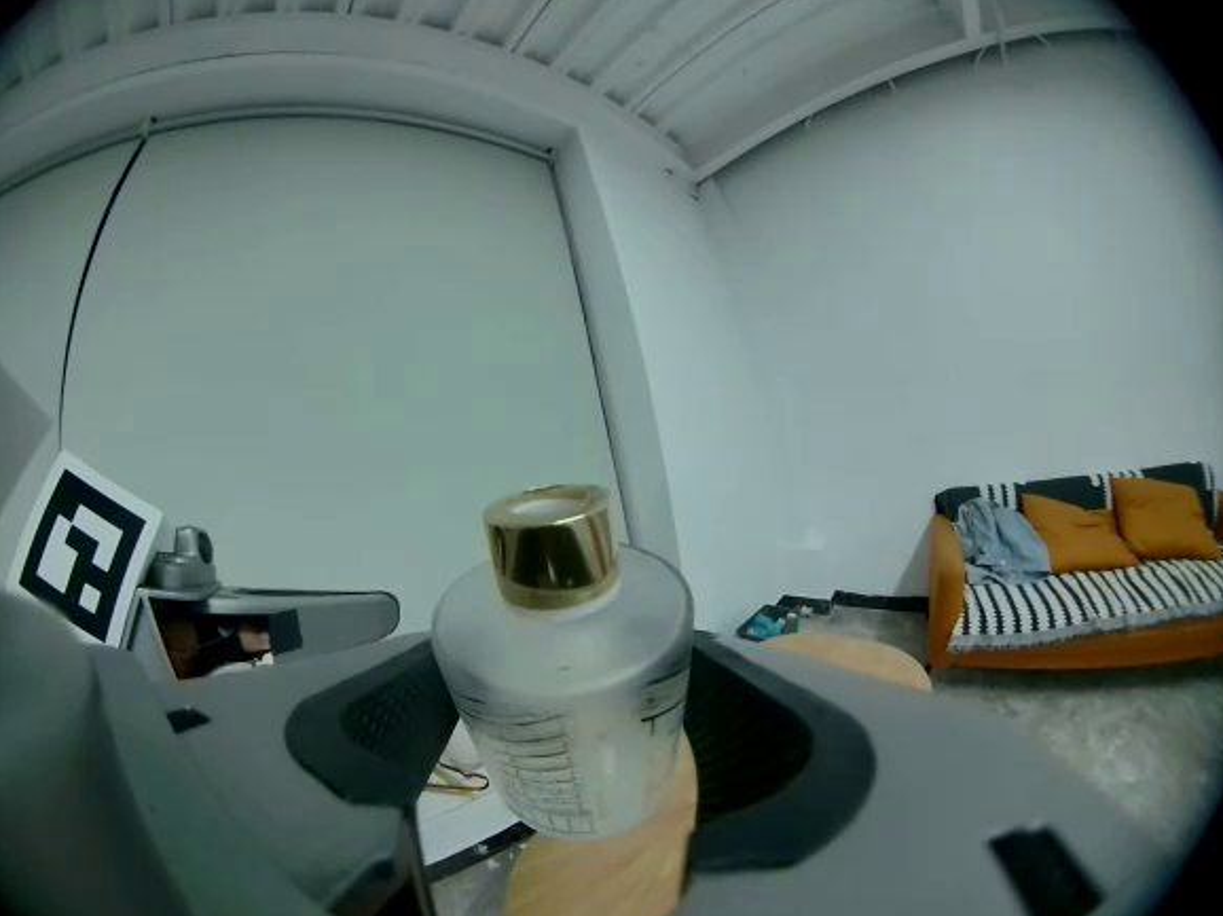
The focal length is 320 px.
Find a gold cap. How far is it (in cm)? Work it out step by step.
Location: (546, 540)
Edge pixels: (491, 555), (613, 539)
Apparent size = √((613 - 491)² + (555 - 539)²) = 123 px
Physical size ≈ 3.1 cm
Distance = focal length · physical size / apparent size = 320 · 3.1 / 123 = 8.1 cm
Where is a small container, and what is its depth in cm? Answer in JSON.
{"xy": [561, 697], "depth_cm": 6.5}
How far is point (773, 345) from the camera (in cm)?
156.1
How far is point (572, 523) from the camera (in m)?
0.075
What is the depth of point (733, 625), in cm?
124.5
